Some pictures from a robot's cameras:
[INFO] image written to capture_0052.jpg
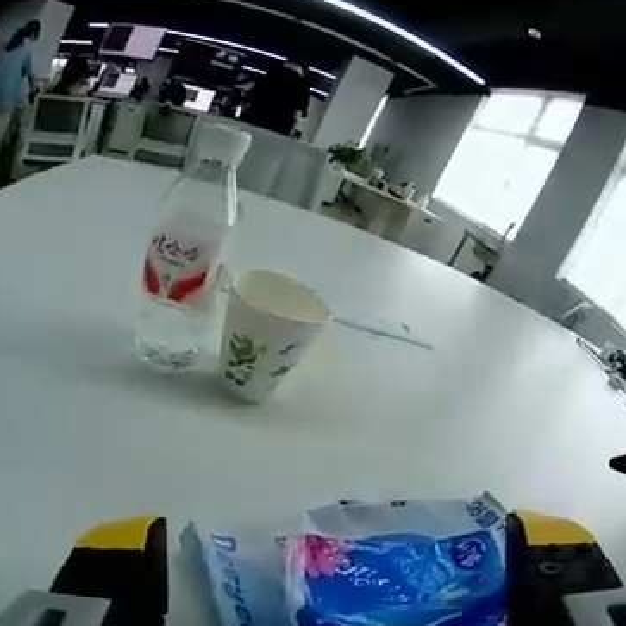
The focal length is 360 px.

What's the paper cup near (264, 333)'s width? Roughly 0.063 m.
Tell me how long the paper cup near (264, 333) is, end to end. I'd say 0.093 m.
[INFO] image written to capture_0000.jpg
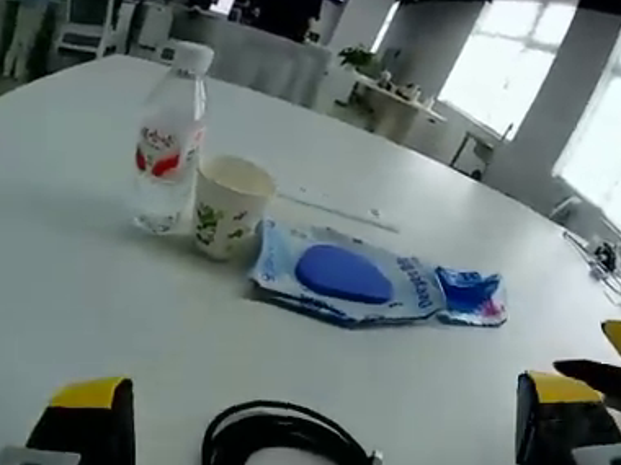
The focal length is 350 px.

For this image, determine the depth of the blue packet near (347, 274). 0.356 m or so.
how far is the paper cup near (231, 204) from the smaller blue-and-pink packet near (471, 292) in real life 0.324 m
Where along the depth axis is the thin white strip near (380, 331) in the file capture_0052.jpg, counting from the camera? Its depth is about 0.468 m.
